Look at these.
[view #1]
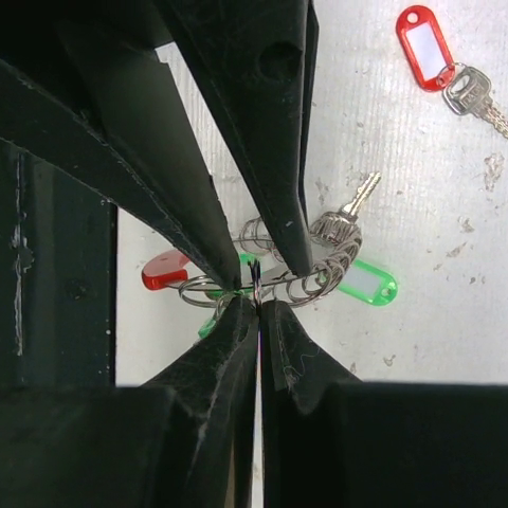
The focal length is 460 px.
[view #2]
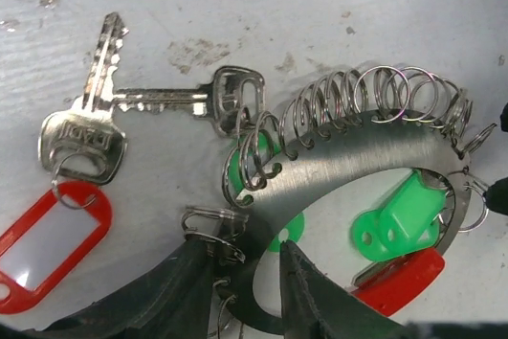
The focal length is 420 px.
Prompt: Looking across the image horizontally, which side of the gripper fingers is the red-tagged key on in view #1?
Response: Right

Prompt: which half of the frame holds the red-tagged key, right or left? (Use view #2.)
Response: Left

